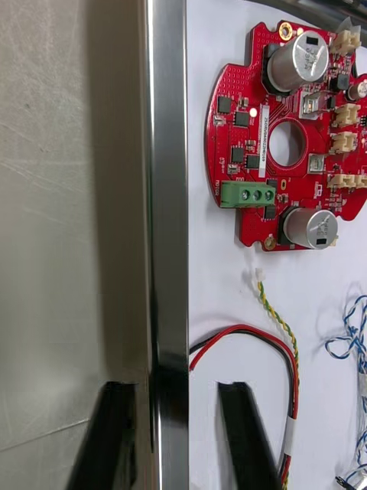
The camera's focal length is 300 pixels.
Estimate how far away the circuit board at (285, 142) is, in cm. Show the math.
Real size ≈ 9.1 cm
Endpoints: (285, 21), (285, 249)
Size in the image = 249 − 21 = 228 px
Depth = focal length × real size ÷ size in the image = 300 × 9.1 ÷ 228 = 12.0 cm
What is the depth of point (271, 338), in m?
0.15
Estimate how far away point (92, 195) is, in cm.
9.9
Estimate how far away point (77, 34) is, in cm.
8.9
